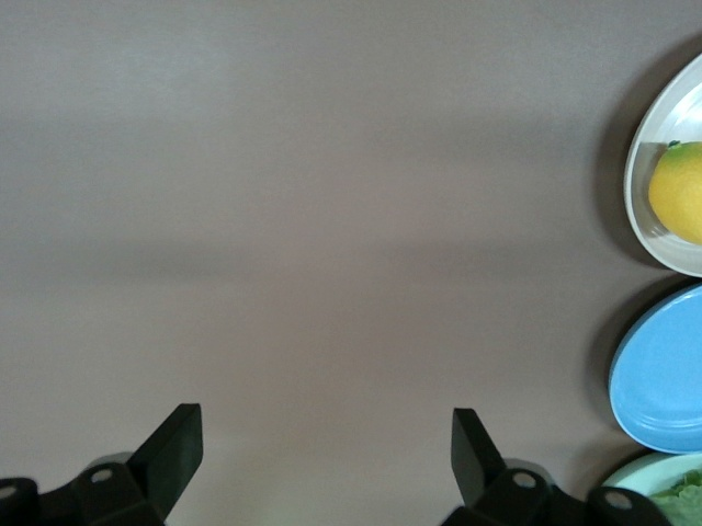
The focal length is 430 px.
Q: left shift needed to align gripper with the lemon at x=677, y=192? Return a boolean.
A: false
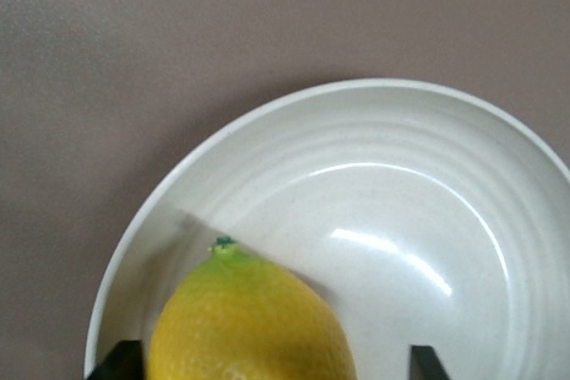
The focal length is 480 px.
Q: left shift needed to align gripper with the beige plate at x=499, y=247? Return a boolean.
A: false
